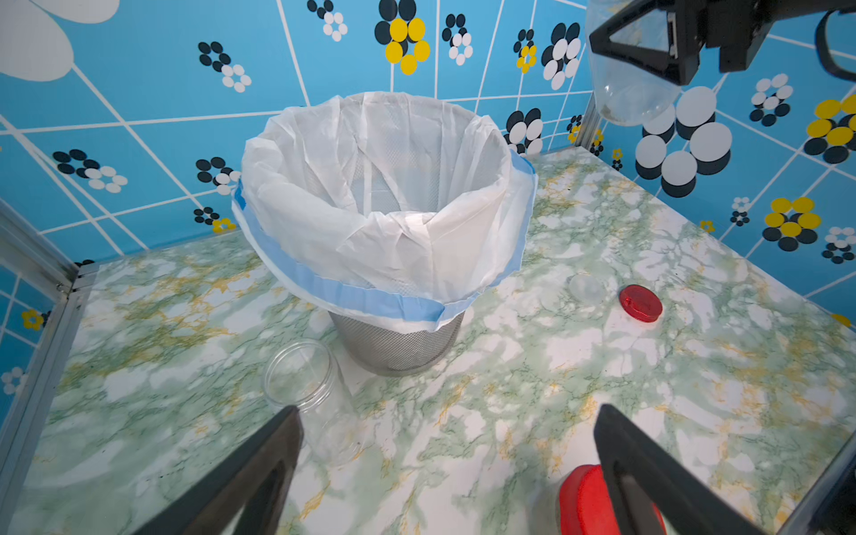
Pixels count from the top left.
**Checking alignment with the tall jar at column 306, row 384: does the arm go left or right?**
left

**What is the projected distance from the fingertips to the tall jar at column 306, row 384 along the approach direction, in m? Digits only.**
0.097

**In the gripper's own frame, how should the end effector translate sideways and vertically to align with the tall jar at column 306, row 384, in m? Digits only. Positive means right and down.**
(-0.104, 0.099)

